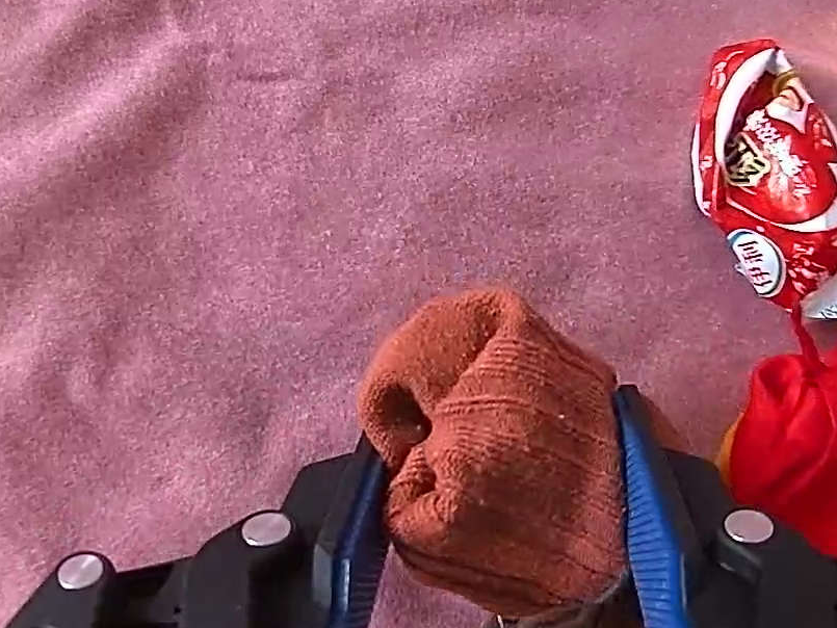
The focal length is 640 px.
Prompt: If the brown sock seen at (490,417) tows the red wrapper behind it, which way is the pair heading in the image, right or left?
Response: left

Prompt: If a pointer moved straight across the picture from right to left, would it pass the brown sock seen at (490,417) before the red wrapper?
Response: no

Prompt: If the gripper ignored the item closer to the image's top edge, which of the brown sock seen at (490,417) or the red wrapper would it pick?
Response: the brown sock

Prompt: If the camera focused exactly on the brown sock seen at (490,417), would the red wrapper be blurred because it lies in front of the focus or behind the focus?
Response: behind the focus

